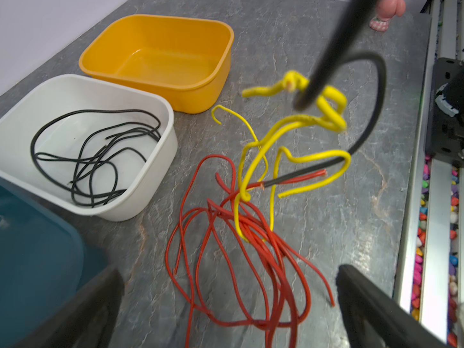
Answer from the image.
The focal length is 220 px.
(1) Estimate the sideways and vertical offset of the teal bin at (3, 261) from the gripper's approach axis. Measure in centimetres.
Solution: It's 26.9 cm to the left and 13.9 cm down.
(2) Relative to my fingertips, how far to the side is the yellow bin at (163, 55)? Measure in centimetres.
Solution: It's 11.9 cm to the left.
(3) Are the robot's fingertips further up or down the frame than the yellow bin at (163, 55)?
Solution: The robot's fingertips are further down in the frame.
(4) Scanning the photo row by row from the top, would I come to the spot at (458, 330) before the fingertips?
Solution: No.
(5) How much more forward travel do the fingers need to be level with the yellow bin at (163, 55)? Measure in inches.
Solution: About 16.8 in.
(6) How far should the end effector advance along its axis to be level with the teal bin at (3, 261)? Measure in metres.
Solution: Still 0.125 m.
